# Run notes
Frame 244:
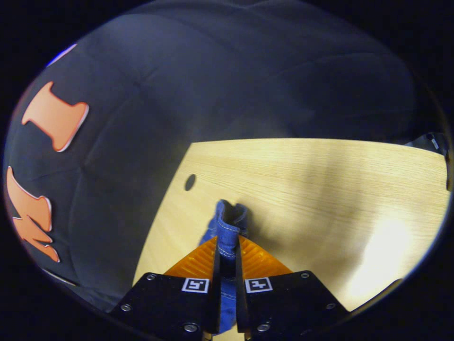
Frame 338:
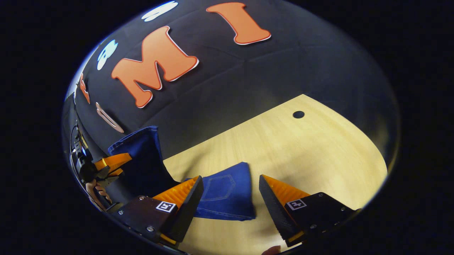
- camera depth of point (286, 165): 29.2 cm
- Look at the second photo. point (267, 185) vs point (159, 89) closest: point (267, 185)
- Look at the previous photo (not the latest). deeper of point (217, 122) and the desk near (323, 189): point (217, 122)
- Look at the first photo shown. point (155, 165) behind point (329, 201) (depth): 30.2 cm
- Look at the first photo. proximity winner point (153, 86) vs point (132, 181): point (153, 86)
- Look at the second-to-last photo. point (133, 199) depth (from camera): 40.7 cm
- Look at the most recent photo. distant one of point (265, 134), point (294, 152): point (265, 134)
